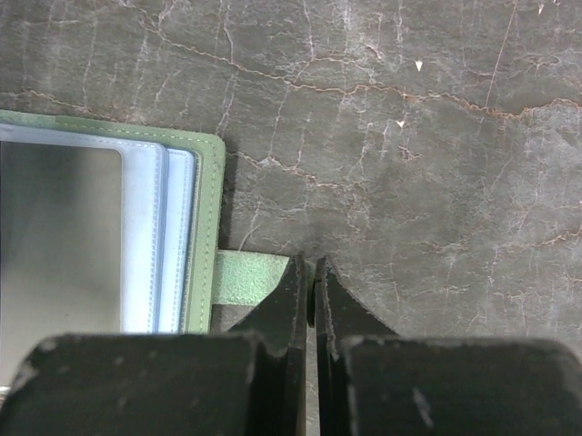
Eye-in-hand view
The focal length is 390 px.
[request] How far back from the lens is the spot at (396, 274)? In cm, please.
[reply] Approx. 16.3 centimetres.
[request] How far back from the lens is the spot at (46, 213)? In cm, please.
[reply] Approx. 13.6 centimetres.
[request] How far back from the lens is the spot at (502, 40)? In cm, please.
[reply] Approx. 15.4 centimetres.
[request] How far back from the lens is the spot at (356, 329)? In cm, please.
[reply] Approx. 8.0 centimetres.
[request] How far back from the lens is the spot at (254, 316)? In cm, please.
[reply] Approx. 9.0 centimetres.
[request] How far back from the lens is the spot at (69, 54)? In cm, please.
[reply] Approx. 14.3 centimetres.
